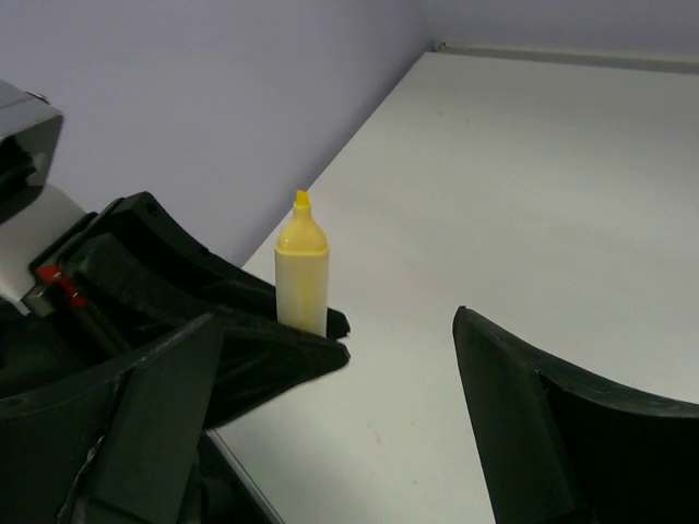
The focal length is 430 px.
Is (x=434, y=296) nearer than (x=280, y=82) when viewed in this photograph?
Yes

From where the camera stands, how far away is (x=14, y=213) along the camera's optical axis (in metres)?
0.163

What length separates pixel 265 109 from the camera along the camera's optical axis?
642 mm

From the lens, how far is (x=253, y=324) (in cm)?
19.5

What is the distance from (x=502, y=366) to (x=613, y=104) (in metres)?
0.585

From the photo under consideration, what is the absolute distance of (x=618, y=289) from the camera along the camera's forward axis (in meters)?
0.425

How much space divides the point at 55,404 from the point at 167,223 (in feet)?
0.475

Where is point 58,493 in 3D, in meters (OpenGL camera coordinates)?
(-0.047, -0.037, -0.068)

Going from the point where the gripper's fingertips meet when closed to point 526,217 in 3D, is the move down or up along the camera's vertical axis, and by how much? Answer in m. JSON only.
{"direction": "up", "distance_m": 0.076}

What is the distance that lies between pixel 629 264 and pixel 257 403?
402mm

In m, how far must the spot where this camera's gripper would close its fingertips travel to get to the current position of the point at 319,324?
0.061

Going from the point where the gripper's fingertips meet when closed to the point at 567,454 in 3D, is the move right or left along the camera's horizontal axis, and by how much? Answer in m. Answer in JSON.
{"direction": "right", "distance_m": 0.041}

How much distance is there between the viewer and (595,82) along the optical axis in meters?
0.580

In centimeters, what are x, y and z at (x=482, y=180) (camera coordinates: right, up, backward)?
(17.4, 11.3, -57.5)

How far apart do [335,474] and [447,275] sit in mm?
255

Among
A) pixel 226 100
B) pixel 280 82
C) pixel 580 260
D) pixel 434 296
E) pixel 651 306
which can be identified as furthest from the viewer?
pixel 280 82

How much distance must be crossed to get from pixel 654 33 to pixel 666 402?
658 mm

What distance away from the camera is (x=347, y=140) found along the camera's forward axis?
0.767 m

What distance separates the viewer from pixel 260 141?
0.656 m

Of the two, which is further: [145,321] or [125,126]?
[125,126]

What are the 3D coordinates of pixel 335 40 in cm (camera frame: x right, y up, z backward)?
(-2.5, 35.3, -67.5)

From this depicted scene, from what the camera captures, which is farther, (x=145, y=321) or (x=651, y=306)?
(x=651, y=306)

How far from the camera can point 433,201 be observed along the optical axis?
1.947ft

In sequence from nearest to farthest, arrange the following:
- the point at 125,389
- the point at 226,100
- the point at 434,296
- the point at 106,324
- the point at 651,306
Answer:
1. the point at 125,389
2. the point at 106,324
3. the point at 651,306
4. the point at 434,296
5. the point at 226,100

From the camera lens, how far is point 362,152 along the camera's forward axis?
2.355ft

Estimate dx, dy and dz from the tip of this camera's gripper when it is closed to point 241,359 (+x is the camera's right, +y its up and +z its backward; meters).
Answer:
(-0.045, -0.024, -0.047)

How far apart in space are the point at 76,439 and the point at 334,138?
719 mm
